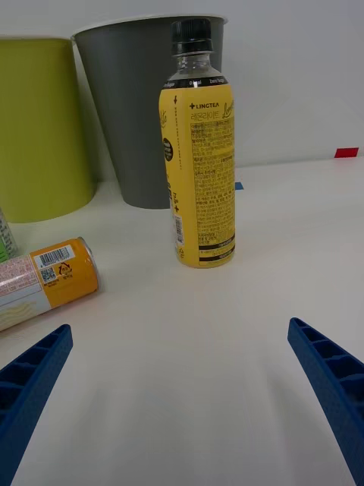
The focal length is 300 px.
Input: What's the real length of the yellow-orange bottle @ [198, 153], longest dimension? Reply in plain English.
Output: Around 8.0 in long.
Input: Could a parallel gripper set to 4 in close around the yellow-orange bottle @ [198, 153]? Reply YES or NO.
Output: YES
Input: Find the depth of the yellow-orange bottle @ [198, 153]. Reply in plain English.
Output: Roughly 9.3 in.
